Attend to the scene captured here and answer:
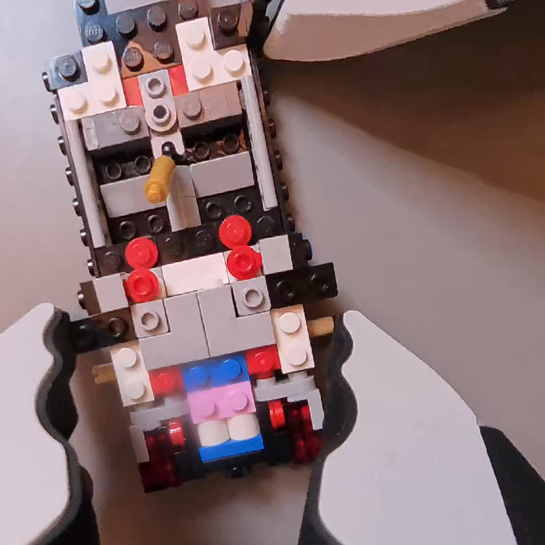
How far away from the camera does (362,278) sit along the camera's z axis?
0.493 ft

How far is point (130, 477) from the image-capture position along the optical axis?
0.140m

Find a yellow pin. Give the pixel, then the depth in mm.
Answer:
[159, 180], 124 mm

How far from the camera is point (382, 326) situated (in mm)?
150

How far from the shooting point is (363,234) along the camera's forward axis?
0.495ft

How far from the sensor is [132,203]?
137mm

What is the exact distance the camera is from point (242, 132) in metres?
0.144

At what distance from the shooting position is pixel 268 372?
5.11 inches

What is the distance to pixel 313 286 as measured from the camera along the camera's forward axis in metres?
0.128
